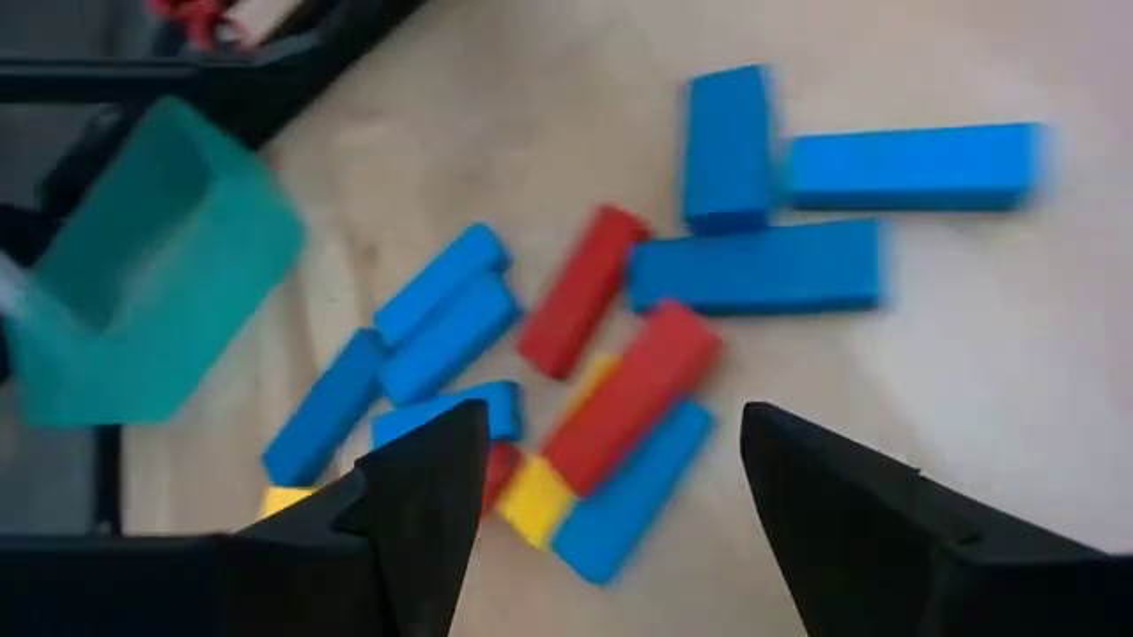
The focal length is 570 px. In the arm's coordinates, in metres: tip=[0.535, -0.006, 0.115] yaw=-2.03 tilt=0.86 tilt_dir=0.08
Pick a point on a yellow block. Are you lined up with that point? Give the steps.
Yellow block: at (537, 499)
Spot straight below the gripper: (760, 470)
Error right in the image ≈ -0.081 m
Error up in the image ≈ -0.009 m
Image right, in the arm's axes = (cos(yaw), sin(yaw)) = (cos(-2.03), sin(-2.03)) = (-0.443, -0.896)
Image up, in the arm's axes = (-sin(yaw), cos(yaw)) = (0.896, -0.443)
Move = error right * image right + error up * image up = -0.081 * (-0.443, -0.896) + (-0.009) * (0.896, -0.443) = (0.028, 0.077) m
Target = tip + move = (0.535, -0.006) + (0.028, 0.077) = (0.563, 0.071) m
Length of the move = sqrt(0.028^2 + 0.077^2) = 0.082 m
Lined up (within 0.02 m)? 0.082 >= 0.02, so no
